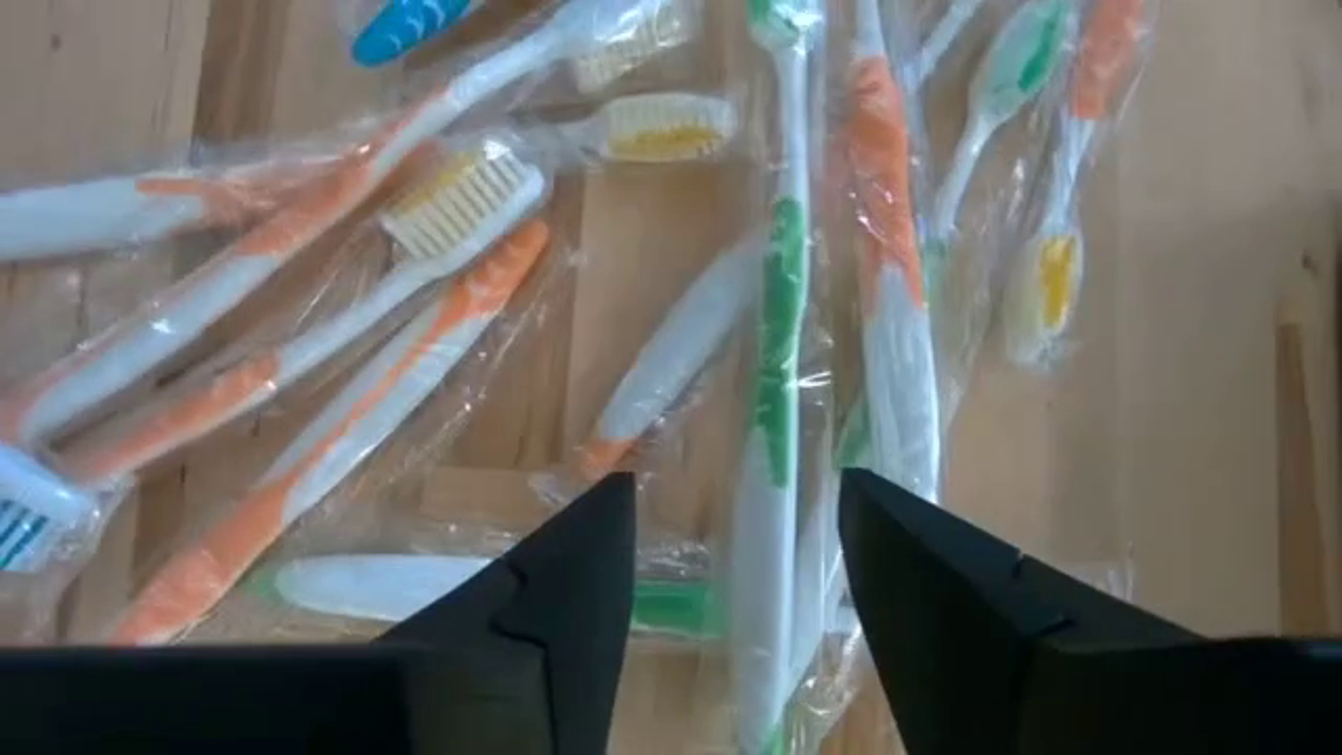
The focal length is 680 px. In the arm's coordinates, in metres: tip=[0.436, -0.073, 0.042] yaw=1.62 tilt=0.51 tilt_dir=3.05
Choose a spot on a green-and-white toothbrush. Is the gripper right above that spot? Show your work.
Green-and-white toothbrush: pixel (766, 464)
Where the gripper would land: (720, 489)
Gap right in the image ≈ 0.009 m
Gap up in the image ≈ 0.006 m
Image right, in the arm's axes = (cos(yaw), sin(yaw)) = (cos(1.62), sin(1.62)) = (-0.049, 0.999)
Image up, in the arm's axes = (-sin(yaw), cos(yaw)) = (-0.999, -0.049)
Move = gap right * image right + gap up * image up = 0.009 * (-0.049, 0.999) + 0.006 * (-0.999, -0.049) = (-0.006, 0.009) m
New position = tip + move = (0.436, -0.073) + (-0.006, 0.009) = (0.430, -0.064) m
Length of the move = sqrt((-0.006)^2 + 0.009^2) = 0.011 m
Lined up (within 0.02 m)? 0.011 < 0.02, so yes
